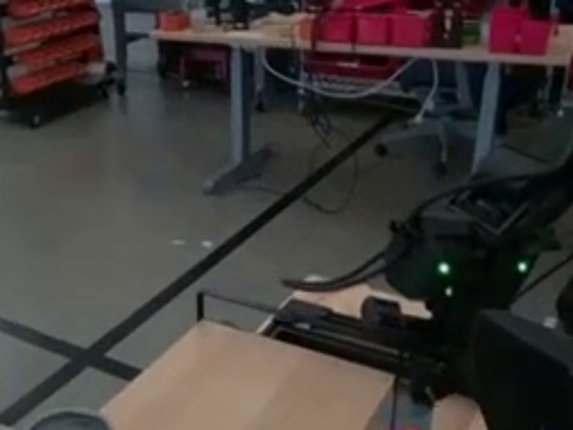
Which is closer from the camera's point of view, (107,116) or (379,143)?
(379,143)

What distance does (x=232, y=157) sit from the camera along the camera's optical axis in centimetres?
411.3

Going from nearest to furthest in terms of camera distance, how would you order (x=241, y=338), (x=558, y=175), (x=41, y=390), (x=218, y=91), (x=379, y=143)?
(x=558, y=175), (x=241, y=338), (x=41, y=390), (x=379, y=143), (x=218, y=91)

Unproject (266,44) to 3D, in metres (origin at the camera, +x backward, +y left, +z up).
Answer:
(-3.283, 0.104, 0.757)

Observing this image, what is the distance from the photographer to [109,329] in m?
2.535

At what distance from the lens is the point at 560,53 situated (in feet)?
9.278

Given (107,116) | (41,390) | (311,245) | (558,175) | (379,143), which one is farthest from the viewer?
(107,116)

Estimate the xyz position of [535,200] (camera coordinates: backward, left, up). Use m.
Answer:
(-0.643, -0.201, 0.012)

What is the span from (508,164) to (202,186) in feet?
10.400

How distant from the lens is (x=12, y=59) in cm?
465.9

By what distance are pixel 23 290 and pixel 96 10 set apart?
122.68 inches

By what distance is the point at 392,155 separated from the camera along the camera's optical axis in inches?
165.66

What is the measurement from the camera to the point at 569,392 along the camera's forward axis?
9.2 cm

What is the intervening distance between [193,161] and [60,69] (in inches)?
61.91

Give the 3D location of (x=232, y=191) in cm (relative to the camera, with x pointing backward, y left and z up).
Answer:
(-370.8, 28.8, 11.9)

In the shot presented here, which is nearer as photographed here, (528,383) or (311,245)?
(528,383)

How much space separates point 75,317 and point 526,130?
85.87 inches

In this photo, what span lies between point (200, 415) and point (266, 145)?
11.909ft

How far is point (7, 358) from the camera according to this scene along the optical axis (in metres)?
2.359

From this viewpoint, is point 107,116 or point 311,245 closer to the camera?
point 311,245

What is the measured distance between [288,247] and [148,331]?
852mm

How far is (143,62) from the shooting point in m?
5.881

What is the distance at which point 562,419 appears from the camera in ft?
0.305
